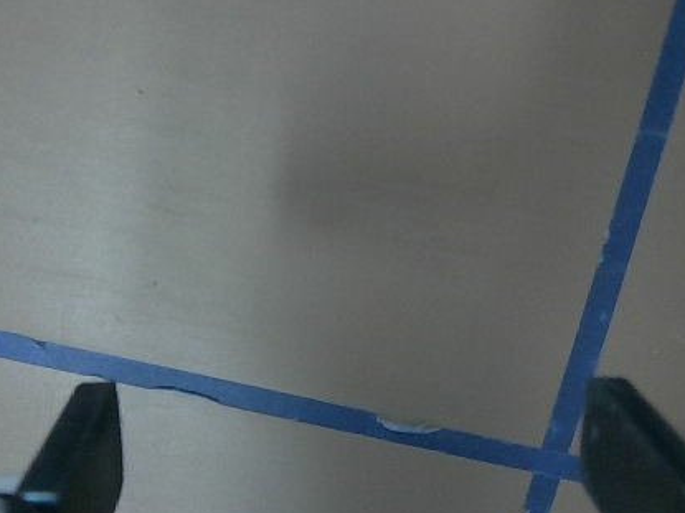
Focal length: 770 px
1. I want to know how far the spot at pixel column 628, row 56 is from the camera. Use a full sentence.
Looking through the camera, the spot at pixel column 628, row 56 is about 24.8 cm away.
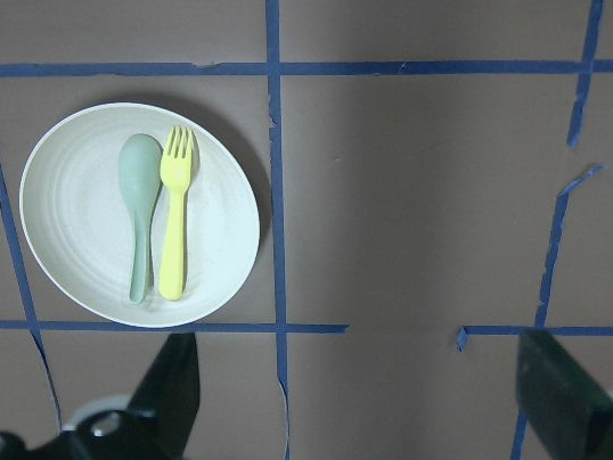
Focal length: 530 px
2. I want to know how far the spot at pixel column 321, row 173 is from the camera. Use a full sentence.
Looking through the camera, the spot at pixel column 321, row 173 is about 44.3 cm away.
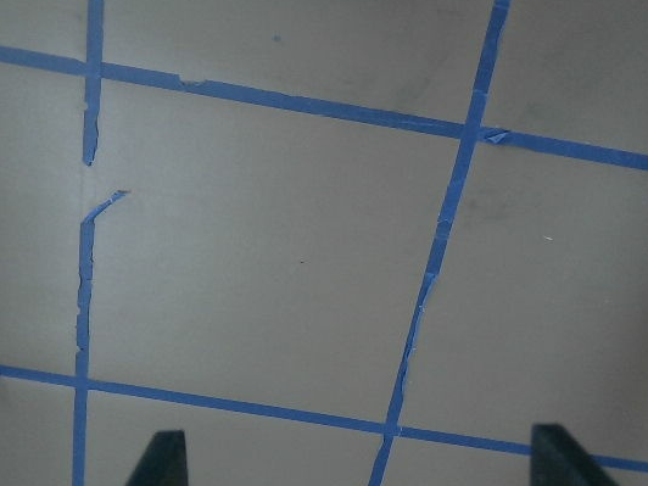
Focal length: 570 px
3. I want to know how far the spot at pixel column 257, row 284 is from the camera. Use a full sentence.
Looking through the camera, the spot at pixel column 257, row 284 is about 40.4 cm away.
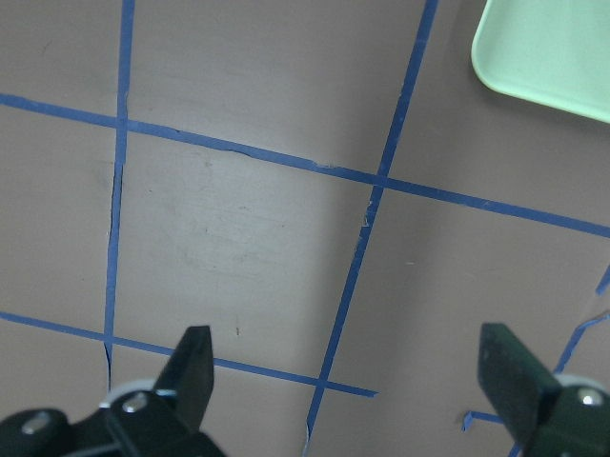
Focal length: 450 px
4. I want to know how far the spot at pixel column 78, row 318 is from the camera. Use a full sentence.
Looking through the camera, the spot at pixel column 78, row 318 is about 47.8 cm away.
